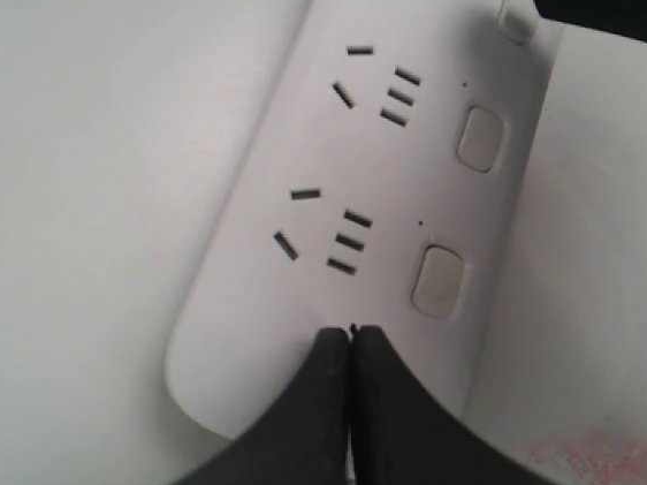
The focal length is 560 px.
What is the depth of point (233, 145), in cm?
16.0
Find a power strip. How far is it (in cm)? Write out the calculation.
Location: (366, 216)
Edges: (240, 178), (502, 246)
Apparent size = sqrt((502 - 240)^2 + (246 - 178)^2) = 271 px
True size: about 7.4 cm
Distance from the camera = focal length * true size / apparent size = 560 * 7.4 / 271 = 15.3 cm
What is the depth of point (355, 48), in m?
0.156
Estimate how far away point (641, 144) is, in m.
0.211
